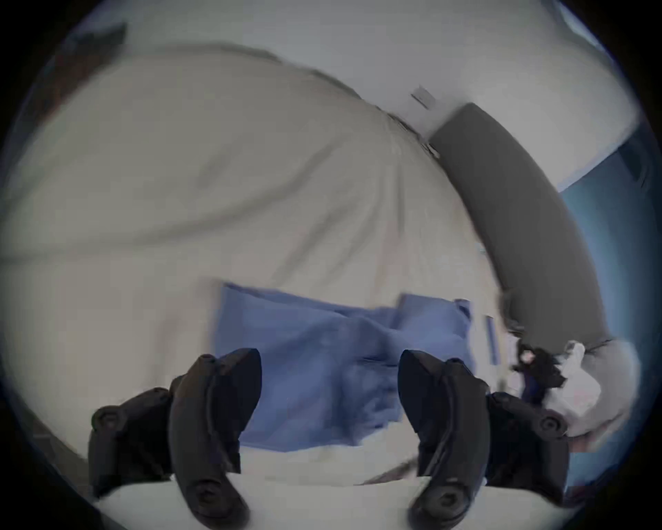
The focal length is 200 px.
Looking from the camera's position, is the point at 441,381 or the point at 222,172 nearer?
the point at 441,381

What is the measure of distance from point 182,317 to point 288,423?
0.556 feet

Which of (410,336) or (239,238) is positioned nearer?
(239,238)

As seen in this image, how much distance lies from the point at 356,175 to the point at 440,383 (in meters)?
0.47

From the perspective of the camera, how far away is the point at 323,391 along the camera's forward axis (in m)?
0.21

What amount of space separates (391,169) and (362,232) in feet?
1.17

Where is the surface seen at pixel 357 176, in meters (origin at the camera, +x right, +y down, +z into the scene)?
(0.065, -0.221, 0.449)

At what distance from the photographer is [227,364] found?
7.3cm

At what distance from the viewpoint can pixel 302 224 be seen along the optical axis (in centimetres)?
30.7

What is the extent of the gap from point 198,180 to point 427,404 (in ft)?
1.18

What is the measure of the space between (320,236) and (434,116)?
4.578 feet

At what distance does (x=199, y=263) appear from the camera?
205 millimetres

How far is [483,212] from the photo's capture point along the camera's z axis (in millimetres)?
781

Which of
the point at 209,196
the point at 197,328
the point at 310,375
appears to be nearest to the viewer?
the point at 197,328

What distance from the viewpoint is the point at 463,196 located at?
889 millimetres

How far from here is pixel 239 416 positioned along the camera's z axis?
0.07 metres

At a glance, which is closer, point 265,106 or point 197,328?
point 197,328

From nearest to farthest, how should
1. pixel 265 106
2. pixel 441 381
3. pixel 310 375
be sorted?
1. pixel 441 381
2. pixel 310 375
3. pixel 265 106

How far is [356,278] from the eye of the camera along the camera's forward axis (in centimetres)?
31.4

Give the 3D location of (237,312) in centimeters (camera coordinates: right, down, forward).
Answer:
(-10.7, 5.3, 20.3)

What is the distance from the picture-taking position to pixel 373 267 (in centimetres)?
34.2

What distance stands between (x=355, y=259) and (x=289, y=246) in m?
0.11

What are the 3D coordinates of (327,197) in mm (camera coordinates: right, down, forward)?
(-8, -131, 362)
